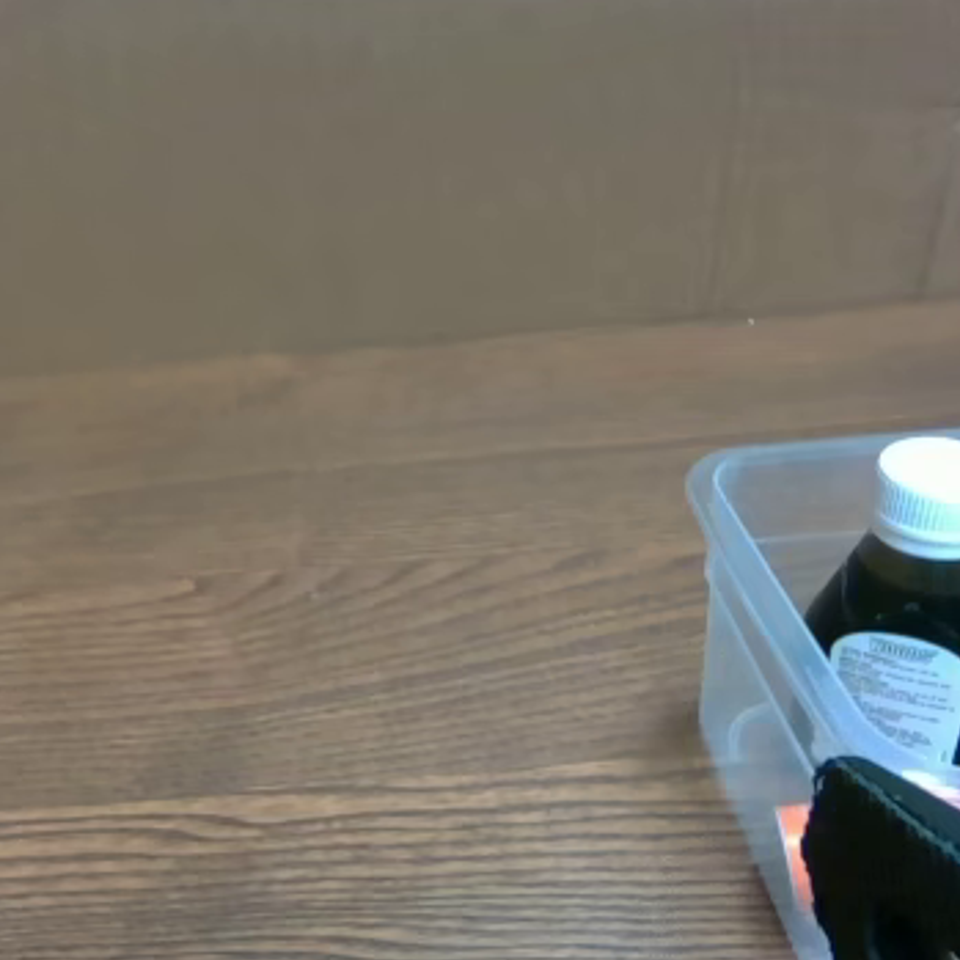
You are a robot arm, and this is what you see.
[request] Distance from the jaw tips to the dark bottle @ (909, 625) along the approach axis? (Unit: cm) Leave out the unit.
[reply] 12.2
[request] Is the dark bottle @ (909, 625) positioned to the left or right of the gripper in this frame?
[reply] right
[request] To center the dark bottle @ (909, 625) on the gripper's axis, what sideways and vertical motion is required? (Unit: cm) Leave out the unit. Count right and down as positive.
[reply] [14.0, 6.6]
